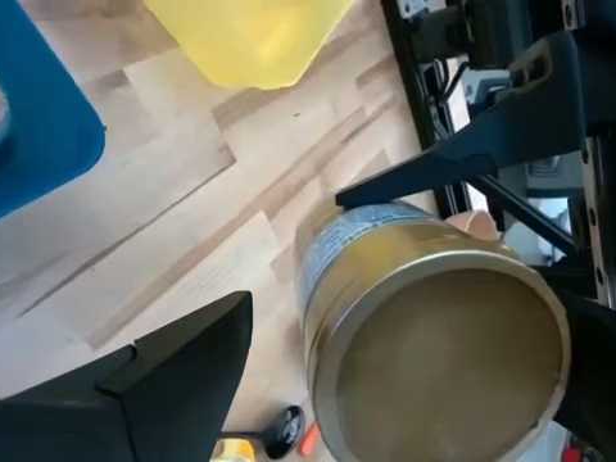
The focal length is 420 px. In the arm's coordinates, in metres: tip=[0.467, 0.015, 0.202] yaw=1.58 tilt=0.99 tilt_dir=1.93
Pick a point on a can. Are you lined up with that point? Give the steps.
Can: pixel (436, 335)
Going straight down, the gripper lands at: (403, 307)
Offset right in the picture ≈ -0.011 m, ignoring height (the point only appears right of the landing spot because of the viewpoint)
Offset up in the picture ≈ -0.003 m
Picture right, in the arm's axes = (cos(yaw), sin(yaw)) = (cos(1.58), sin(1.58)) = (-0.009, 1.000)
Picture up, in the arm's axes = (-sin(yaw), cos(yaw)) = (-1.000, -0.009)
Move = offset right × picture right + offset up × picture up = -0.011 × (-0.009, 1.000) + (-0.003) × (-1.000, -0.009) = (0.003, -0.011) m
Target = tip + move = (0.467, 0.015) + (0.003, -0.011) = (0.470, 0.004) m
Distance to move = √(0.003² + (-0.011)²) = 0.011 m
Lined up (within 0.02 m)? 0.011 < 0.02, so yes
